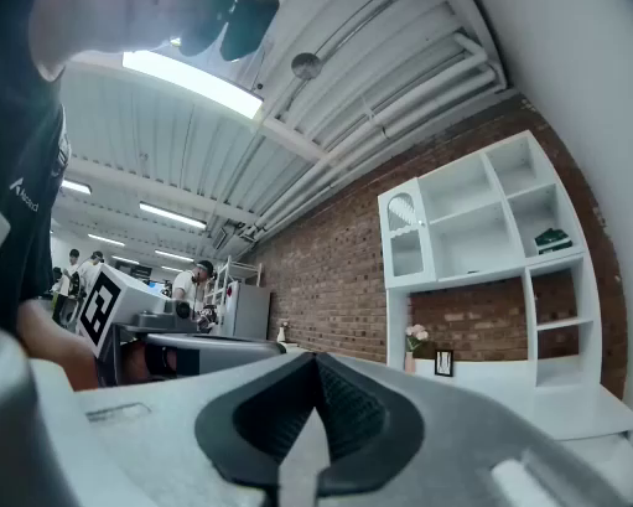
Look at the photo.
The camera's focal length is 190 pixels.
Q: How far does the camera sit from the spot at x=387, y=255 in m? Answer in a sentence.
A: The distance from the camera to the spot at x=387, y=255 comes out to 1.12 metres.
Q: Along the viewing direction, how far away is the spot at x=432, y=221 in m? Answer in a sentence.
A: The camera is separated from the spot at x=432, y=221 by 0.95 metres.
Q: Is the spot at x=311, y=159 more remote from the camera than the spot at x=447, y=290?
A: yes
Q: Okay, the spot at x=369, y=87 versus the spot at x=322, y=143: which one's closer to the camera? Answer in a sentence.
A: Of the spot at x=369, y=87 and the spot at x=322, y=143, the camera is closer to the spot at x=369, y=87.
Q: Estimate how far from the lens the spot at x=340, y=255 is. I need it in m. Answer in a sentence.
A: From the viewpoint of this photo, the spot at x=340, y=255 is 1.99 metres away.
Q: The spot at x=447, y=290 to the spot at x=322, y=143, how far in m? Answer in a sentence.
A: distance from the spot at x=447, y=290 to the spot at x=322, y=143 is roughly 2.03 metres
